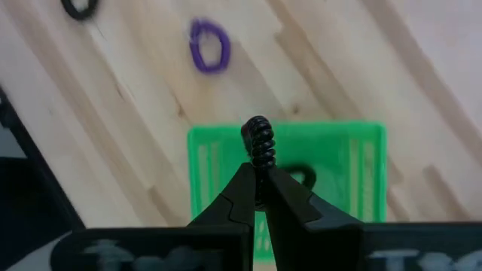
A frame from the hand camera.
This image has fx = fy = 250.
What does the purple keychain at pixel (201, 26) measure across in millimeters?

42 millimeters.

